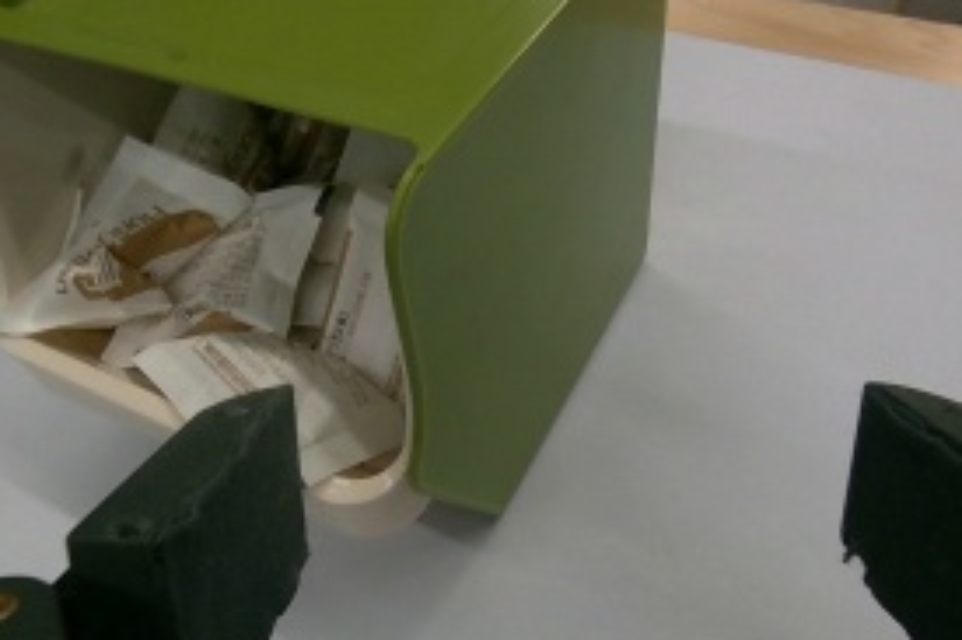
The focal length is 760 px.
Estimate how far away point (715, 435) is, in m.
0.236
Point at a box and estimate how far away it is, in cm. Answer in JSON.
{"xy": [484, 64], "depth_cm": 13.7}
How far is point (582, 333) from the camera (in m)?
0.239
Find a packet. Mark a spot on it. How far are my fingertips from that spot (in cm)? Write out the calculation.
Where the fingertips would meet: pixel (572, 428), depth ≈ 11.2 cm
Packet: pixel (162, 204), depth ≈ 20.6 cm
Ahead = object depth - fingertip depth = 20.6 - 11.2 = 9.4 cm
Right of the fingertips ≈ -10.4 cm
Down from the fingertips ≈ -5.5 cm
Total distance = √(ahead² + right² + down²) = √(9.4² + (-10.4)² + (-5.5)²) = 15.1 cm
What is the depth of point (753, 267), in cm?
27.8
